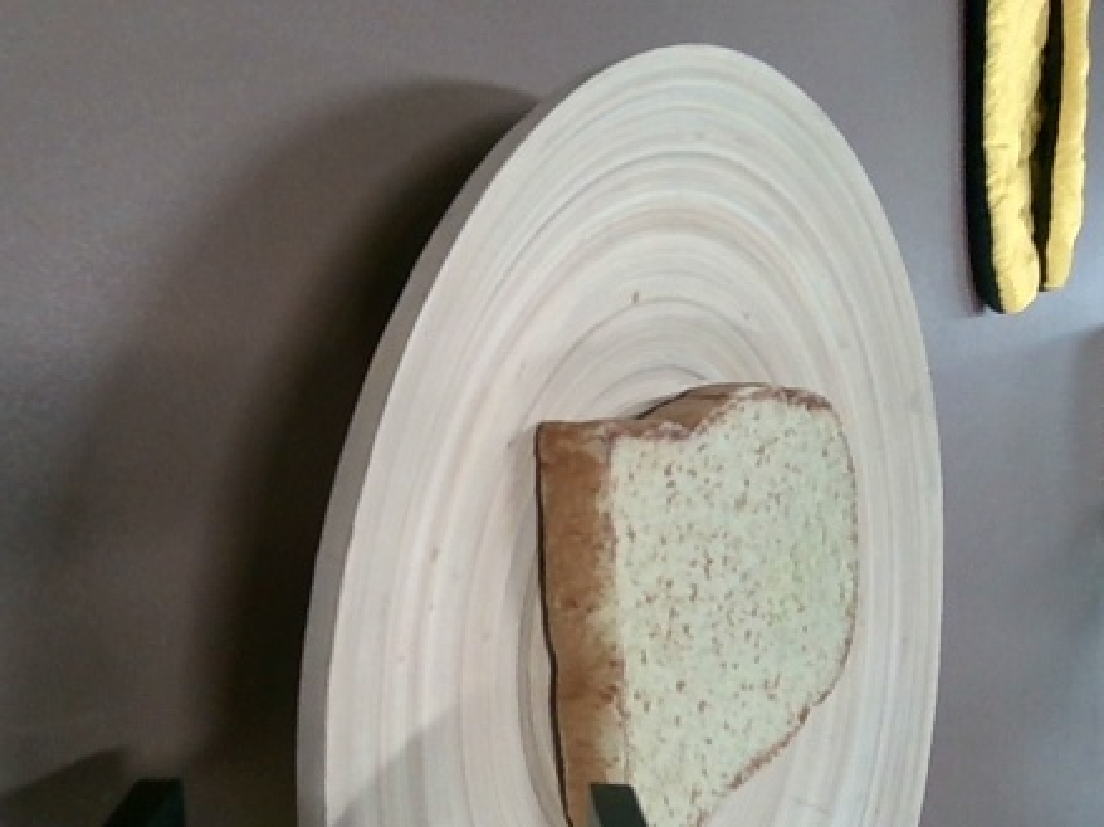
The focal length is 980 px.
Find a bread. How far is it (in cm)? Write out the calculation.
Location: (700, 519)
Endpoints: (686, 394), (722, 800)
Apparent size = sqrt((722 - 686)^2 + (800 - 394)^2) = 408 px
Physical size ≈ 11.2 cm
Depth = focal length * physical size / apparent size = 980 * 11.2 / 408 = 26.9 cm
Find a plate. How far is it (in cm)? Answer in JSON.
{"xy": [672, 230], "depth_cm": 25.0}
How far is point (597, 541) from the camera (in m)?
0.222
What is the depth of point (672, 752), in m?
0.247
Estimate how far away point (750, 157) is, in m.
0.261
